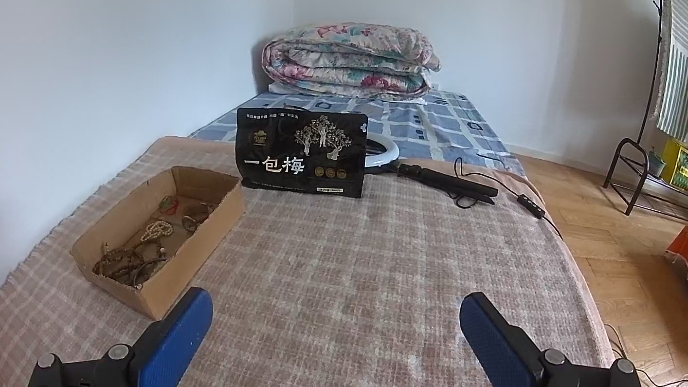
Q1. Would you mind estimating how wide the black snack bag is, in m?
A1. 0.146

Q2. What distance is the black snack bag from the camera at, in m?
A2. 0.520

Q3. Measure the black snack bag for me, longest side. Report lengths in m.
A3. 0.236

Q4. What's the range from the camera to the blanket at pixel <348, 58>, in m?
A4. 1.141

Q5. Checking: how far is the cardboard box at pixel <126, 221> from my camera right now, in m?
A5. 0.404

